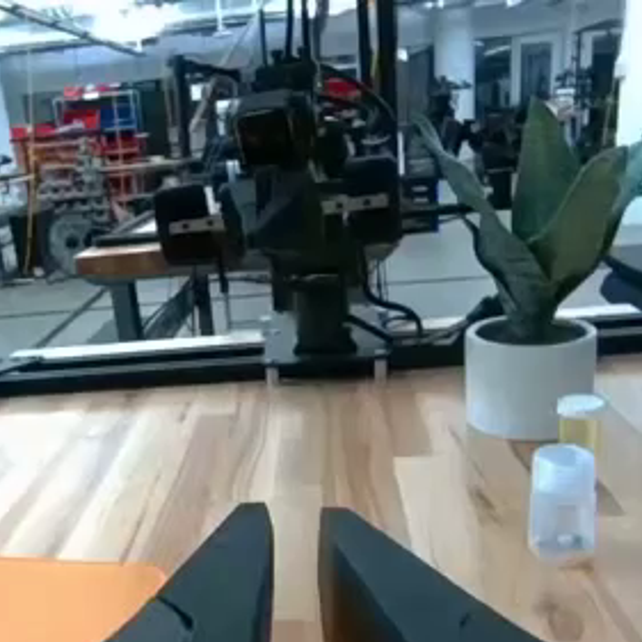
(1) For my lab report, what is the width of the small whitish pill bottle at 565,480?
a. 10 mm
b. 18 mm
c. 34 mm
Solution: c
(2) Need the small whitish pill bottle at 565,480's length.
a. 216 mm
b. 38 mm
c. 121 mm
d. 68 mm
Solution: d
